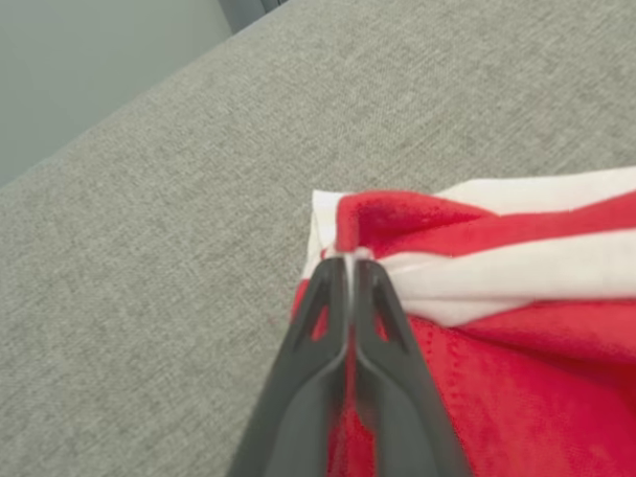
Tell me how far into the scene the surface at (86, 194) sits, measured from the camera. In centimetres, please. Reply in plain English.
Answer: The surface at (86, 194) has a depth from the camera of 14.8 centimetres.
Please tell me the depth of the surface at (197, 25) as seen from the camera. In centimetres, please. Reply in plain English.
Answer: In this image, the depth of the surface at (197, 25) is roughly 52.7 centimetres.
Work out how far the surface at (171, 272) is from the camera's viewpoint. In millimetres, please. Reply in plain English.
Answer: The range from the camera to the surface at (171, 272) is 123 millimetres.
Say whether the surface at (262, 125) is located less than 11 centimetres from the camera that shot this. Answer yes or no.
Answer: No.
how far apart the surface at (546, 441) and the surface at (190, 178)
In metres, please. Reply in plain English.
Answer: Going straight from the surface at (546, 441) to the surface at (190, 178) covers 0.106 metres.
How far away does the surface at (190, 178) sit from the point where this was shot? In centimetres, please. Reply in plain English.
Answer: The surface at (190, 178) sits 14.1 centimetres from the camera.
